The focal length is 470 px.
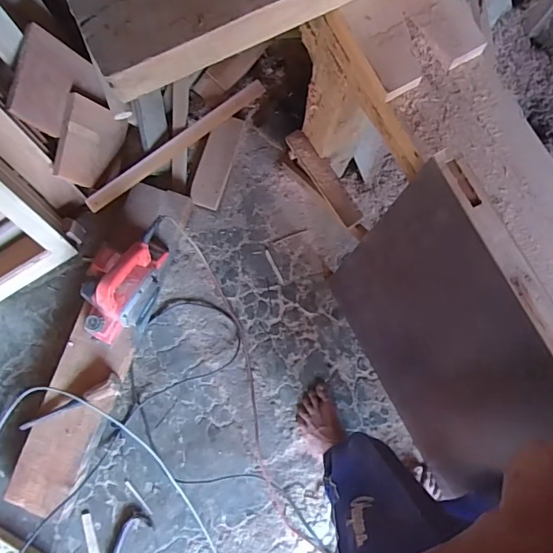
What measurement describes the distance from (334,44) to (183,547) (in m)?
1.14

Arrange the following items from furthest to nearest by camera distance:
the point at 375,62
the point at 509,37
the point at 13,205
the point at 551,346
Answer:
1. the point at 509,37
2. the point at 13,205
3. the point at 375,62
4. the point at 551,346

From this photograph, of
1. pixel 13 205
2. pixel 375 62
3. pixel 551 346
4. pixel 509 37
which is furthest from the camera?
pixel 509 37

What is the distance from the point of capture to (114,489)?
3.789 feet

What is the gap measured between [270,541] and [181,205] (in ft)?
2.85

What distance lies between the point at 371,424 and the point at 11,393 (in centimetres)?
91.1

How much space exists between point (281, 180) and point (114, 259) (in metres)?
0.47

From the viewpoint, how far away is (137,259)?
107.2 cm

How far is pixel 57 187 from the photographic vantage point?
1.17 meters

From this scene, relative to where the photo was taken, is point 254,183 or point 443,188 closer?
point 443,188

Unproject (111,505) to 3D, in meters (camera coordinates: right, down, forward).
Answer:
(-0.406, 0.565, 1.151)

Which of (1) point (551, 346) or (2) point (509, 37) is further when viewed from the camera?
(2) point (509, 37)

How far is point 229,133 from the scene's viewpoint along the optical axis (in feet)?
4.14

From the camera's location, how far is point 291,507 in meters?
1.14

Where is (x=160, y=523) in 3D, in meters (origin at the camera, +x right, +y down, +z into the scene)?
(-0.284, 0.605, 1.143)

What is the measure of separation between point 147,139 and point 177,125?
9.0cm

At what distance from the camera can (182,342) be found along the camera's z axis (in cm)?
121.4

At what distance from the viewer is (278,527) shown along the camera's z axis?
1.15 m

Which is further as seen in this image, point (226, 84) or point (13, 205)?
point (226, 84)

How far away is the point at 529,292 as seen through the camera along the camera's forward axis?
0.47 meters

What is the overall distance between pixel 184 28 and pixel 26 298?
3.085 feet

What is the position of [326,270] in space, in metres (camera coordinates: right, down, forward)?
(0.131, -0.017, 1.230)

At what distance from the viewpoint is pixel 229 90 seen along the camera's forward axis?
1282mm
